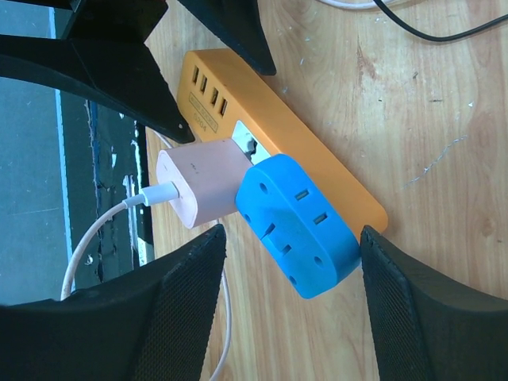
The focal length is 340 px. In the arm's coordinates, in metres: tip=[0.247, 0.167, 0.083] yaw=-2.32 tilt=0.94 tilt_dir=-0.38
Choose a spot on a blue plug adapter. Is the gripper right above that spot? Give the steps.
Blue plug adapter: at (302, 232)
Where the gripper would land: (292, 233)
Error right in the picture ≈ 0.008 m
Error up in the picture ≈ 0.002 m
Picture right, in the arm's axes = (cos(yaw), sin(yaw)) = (cos(-2.32), sin(-2.32)) = (-0.681, -0.732)
Picture up, in the arm's axes = (-sin(yaw), cos(yaw)) = (0.732, -0.681)
Move = error right × picture right + error up × picture up = 0.008 × (-0.681, -0.732) + 0.002 × (0.732, -0.681) = (-0.004, -0.007) m
Goal = tip + move = (0.247, 0.167) + (-0.004, -0.007) = (0.243, 0.160) m
Length of the move = √((-0.004)² + (-0.007)²) = 0.008 m
Lined up (within 0.02 m)? 0.008 < 0.02, so yes
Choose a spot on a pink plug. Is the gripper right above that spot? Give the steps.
Pink plug: at (204, 167)
Where the gripper would land: (292, 233)
Error right in the picture ≈ -0.053 m
Error up in the picture ≈ 0.031 m
Picture right, in the arm's axes = (cos(yaw), sin(yaw)) = (cos(-2.32), sin(-2.32)) = (-0.681, -0.732)
Picture up, in the arm's axes = (-sin(yaw), cos(yaw)) = (0.732, -0.681)
Move = error right × picture right + error up × picture up = -0.053 × (-0.681, -0.732) + 0.031 × (0.732, -0.681) = (0.059, 0.018) m
Goal = tip + move = (0.247, 0.167) + (0.059, 0.018) = (0.306, 0.185) m
Length of the move = √(0.059² + 0.018²) = 0.062 m
Lined up (within 0.02 m)? 0.062 ≥ 0.02, so no
